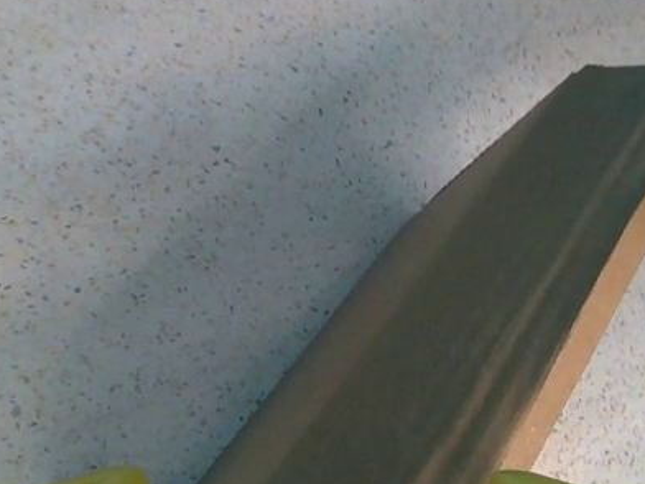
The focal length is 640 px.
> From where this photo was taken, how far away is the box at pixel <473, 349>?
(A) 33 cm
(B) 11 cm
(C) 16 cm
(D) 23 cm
C
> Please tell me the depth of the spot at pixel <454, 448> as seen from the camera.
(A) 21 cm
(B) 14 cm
B
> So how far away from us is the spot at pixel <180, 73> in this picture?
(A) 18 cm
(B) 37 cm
B
